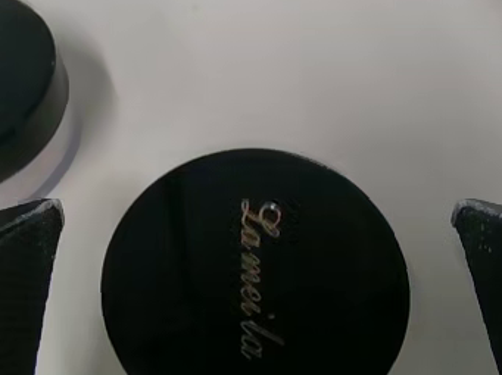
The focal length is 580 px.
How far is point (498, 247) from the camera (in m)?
0.086
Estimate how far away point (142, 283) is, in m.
0.098
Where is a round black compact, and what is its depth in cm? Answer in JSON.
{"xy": [256, 281], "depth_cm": 9.6}
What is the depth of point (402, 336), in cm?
9.2
